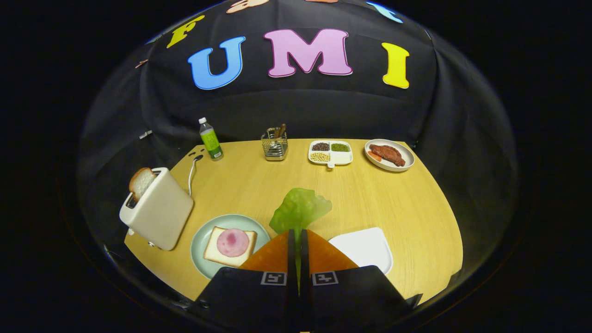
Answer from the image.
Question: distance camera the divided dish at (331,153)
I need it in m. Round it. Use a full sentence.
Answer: The z-distance from the camera to the divided dish at (331,153) is 0.53 m.

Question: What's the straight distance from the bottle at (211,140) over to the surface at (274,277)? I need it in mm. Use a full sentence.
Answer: The bottle at (211,140) and the surface at (274,277) sit about 648 mm from each other.

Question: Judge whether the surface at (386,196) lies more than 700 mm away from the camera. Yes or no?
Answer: no

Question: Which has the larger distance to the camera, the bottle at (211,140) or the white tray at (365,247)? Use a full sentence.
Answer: Between the bottle at (211,140) and the white tray at (365,247), the greater distance from the camera belongs to the bottle.

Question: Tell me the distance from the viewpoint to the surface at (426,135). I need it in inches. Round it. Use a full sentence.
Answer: The z-distance from the camera to the surface at (426,135) is 27 in.

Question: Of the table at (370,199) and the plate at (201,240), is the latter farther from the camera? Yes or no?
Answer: no

